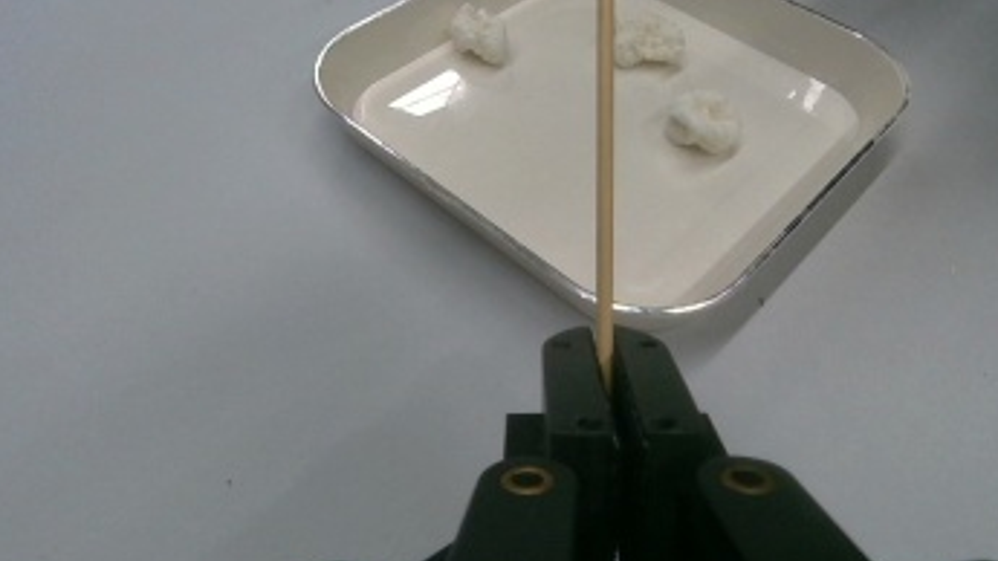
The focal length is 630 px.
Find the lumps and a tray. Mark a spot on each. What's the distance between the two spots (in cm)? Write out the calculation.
Lumps: pixel (704, 120), depth ≈ 19.4 cm
Tray: pixel (527, 258), depth ≈ 15.9 cm
Difference across the image ≈ 7.2 cm
Depth difference = 19.4 - 15.9 = 3.5 cm
Total distance = √(difference across the image² + depth difference²) = √(7.2² + 3.5²) = 8.0 cm
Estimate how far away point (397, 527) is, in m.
0.139
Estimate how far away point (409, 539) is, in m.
0.138
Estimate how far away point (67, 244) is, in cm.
17.8
